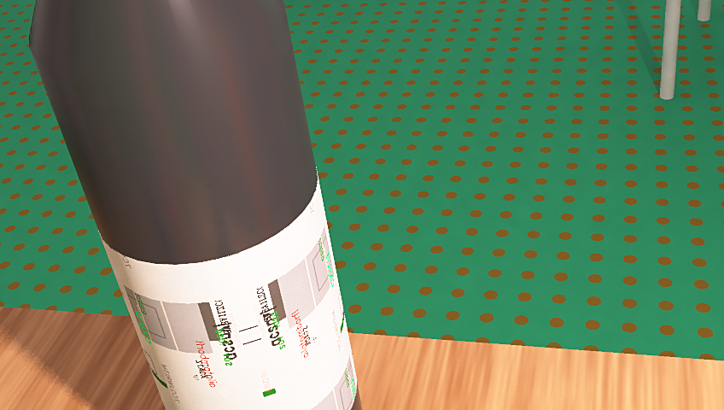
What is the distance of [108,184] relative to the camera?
0.312m

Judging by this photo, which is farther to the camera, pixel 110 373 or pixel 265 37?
pixel 110 373

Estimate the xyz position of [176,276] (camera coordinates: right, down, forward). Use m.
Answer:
(-0.067, 0.026, 0.329)

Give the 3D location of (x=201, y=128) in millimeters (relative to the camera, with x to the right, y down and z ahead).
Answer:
(-52, -25, 296)

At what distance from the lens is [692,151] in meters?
1.741

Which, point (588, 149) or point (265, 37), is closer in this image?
point (265, 37)

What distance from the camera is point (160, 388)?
389 millimetres

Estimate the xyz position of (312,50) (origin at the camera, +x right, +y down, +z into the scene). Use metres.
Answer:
(-0.126, -0.390, 2.310)

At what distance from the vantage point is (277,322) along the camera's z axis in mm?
351

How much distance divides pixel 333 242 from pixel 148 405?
3.857 feet

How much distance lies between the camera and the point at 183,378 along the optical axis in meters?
0.365

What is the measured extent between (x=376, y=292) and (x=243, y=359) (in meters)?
1.183

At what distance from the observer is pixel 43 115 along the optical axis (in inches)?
87.16

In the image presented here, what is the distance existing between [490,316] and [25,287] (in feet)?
2.786

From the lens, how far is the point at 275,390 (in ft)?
1.207

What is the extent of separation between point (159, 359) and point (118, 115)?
0.118 m

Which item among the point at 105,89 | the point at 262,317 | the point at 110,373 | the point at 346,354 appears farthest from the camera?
the point at 110,373

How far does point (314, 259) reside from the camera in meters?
0.356

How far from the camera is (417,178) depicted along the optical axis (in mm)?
1787

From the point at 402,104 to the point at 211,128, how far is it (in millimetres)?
1750

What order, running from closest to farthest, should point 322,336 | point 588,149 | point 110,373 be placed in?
point 322,336 → point 110,373 → point 588,149

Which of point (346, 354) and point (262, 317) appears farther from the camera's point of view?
point (346, 354)
